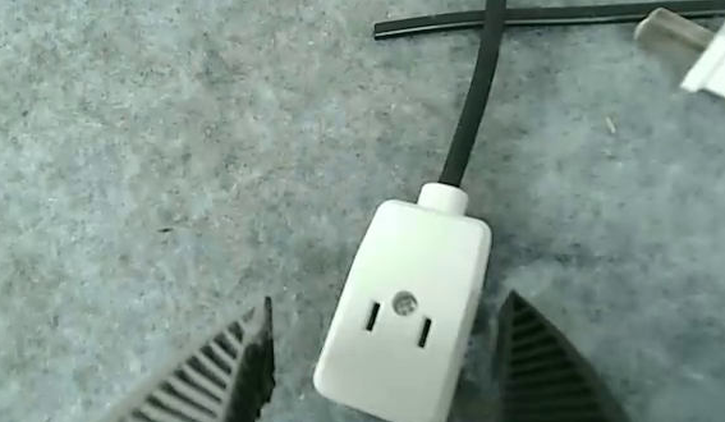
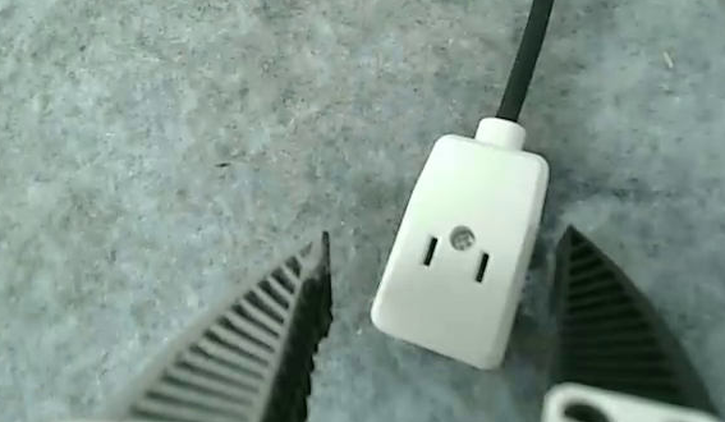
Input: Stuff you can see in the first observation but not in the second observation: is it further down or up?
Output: Up
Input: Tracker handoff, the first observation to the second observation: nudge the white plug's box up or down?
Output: Up
